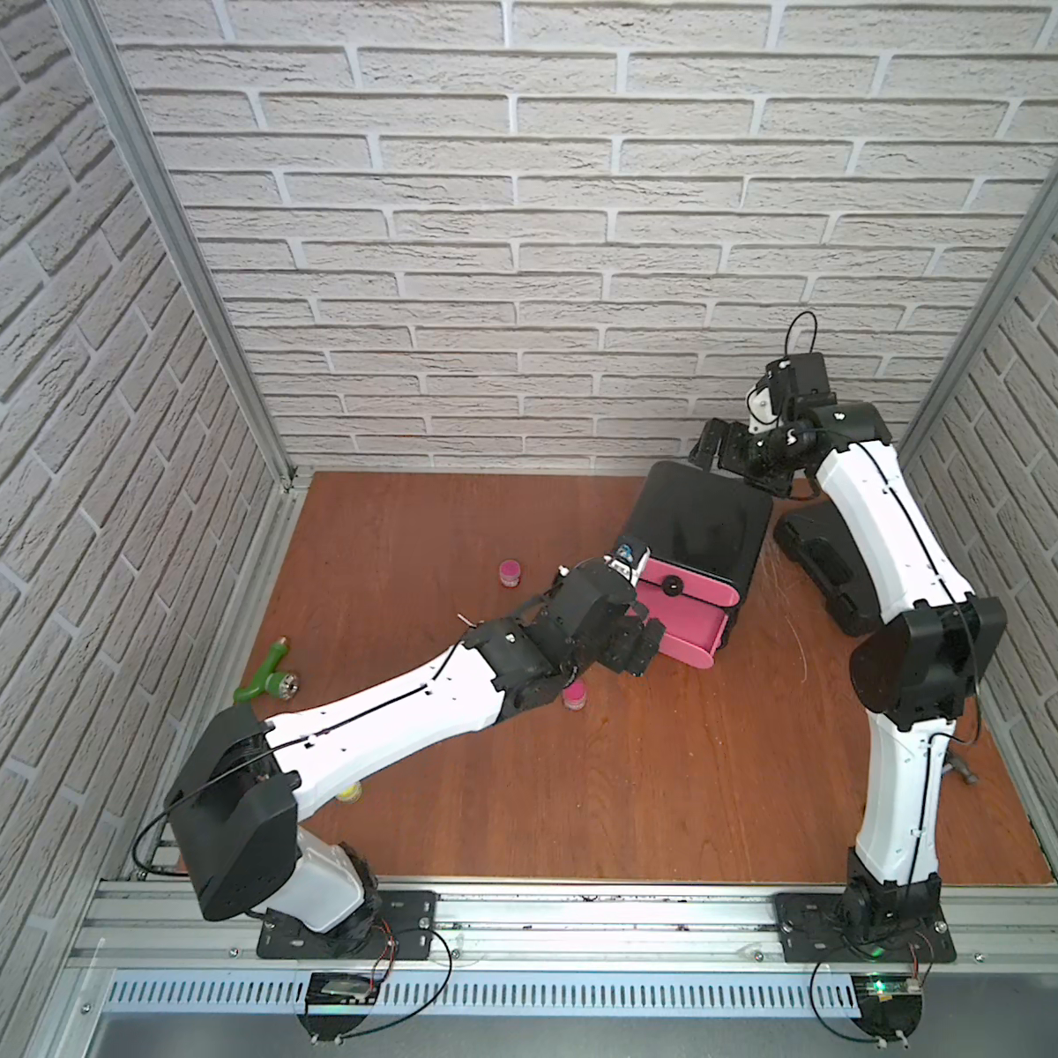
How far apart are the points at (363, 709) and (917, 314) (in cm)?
101.3
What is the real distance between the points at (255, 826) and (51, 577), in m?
0.477
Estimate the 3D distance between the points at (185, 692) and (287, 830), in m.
0.664
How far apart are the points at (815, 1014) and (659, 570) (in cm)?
52.9
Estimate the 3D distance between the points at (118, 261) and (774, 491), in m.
0.878
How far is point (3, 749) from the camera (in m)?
0.633
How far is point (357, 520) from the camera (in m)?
1.164
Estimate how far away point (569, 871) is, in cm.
79.7
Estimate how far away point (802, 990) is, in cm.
72.3
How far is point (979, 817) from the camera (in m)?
0.848
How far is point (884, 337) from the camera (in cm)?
104.4
